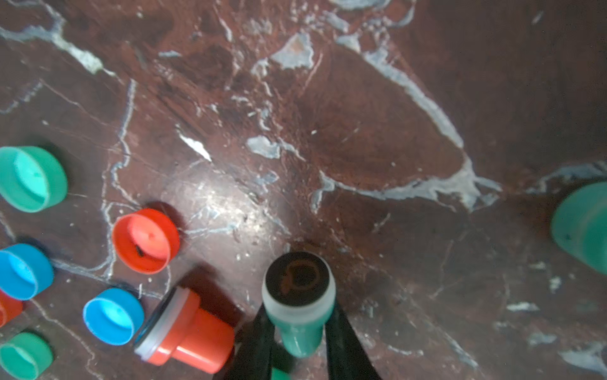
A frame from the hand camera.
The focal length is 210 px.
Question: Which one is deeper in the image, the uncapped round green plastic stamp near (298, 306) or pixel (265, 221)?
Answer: Pixel (265, 221)

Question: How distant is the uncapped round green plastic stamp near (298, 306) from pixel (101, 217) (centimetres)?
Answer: 10.0 cm

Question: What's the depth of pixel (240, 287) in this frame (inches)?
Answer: 3.9 in

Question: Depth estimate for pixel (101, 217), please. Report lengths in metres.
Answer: 0.099 m

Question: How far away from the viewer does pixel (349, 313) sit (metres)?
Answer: 0.097 m

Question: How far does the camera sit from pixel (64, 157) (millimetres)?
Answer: 93 mm

